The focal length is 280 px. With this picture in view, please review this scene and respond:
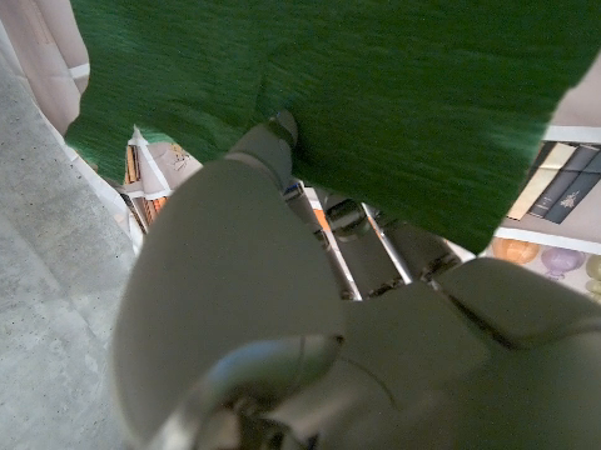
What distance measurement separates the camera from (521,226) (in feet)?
1.347

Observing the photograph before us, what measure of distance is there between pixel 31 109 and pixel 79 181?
19.9 cm

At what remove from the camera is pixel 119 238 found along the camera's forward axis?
3.148ft

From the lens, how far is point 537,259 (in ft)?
1.378

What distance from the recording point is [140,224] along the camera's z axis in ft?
2.805

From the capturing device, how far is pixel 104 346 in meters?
0.925

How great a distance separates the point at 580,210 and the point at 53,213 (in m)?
1.145

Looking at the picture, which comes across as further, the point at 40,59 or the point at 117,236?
the point at 117,236

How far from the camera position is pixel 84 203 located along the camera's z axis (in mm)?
854

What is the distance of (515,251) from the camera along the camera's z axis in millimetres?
427

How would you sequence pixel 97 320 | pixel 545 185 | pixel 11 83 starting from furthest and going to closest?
pixel 97 320, pixel 11 83, pixel 545 185

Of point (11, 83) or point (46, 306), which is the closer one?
point (11, 83)

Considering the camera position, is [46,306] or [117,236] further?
[117,236]

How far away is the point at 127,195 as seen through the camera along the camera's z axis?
816mm

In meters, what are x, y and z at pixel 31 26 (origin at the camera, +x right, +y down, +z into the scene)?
(-0.612, -0.415, 0.625)

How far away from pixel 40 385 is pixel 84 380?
0.409ft

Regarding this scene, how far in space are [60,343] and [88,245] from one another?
27.5cm

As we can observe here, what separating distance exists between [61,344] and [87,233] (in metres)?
0.314

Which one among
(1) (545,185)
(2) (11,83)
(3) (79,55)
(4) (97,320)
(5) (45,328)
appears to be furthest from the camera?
(4) (97,320)

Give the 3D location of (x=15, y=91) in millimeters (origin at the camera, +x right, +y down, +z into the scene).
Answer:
(-728, -312, 696)

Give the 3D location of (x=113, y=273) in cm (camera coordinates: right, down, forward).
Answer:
(-65.3, 15.5, 94.6)

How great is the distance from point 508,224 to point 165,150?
27.19 inches

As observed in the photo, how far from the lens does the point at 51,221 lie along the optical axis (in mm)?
776
